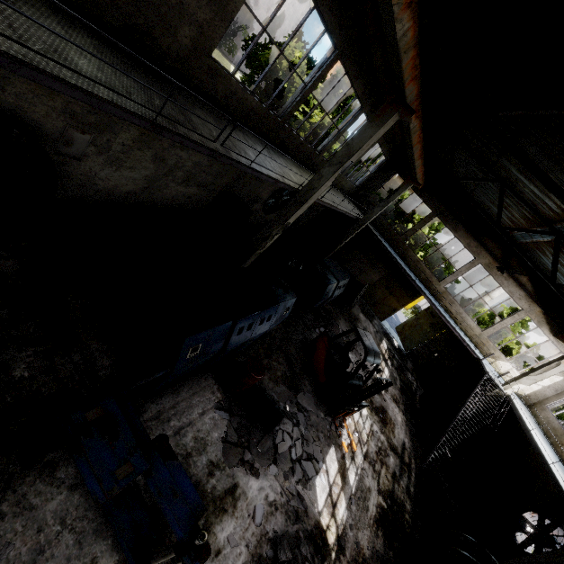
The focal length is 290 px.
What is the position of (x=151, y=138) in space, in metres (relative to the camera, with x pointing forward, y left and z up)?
(7.61, 3.47, 3.81)

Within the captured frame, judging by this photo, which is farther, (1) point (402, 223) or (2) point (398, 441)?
(1) point (402, 223)

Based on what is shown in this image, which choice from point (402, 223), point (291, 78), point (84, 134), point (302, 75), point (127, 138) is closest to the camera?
point (84, 134)

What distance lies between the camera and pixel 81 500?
428cm

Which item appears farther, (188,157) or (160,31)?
(188,157)

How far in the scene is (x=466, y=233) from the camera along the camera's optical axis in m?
18.9

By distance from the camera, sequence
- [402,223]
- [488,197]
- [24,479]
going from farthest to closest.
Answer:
[402,223]
[488,197]
[24,479]

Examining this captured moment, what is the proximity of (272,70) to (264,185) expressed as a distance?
9795mm

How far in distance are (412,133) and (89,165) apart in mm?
10141

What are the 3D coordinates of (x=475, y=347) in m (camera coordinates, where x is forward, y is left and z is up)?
(19.00, -12.67, -4.31)

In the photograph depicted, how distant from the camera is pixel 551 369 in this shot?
15.0 m

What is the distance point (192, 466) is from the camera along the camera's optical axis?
18.7ft

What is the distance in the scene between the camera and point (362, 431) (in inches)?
427

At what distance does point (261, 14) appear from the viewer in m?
76.6

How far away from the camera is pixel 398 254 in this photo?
68.4 feet

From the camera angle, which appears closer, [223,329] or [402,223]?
[223,329]

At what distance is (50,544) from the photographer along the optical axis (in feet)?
12.5

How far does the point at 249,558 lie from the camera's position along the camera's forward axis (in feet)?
17.8

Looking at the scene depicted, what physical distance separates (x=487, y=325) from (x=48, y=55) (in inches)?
1932

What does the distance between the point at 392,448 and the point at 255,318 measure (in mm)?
8835

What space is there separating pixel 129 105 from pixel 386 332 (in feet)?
68.7

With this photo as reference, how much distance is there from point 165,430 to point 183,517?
2.39 meters

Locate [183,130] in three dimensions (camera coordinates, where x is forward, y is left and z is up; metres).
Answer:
(5.15, 1.77, 2.72)
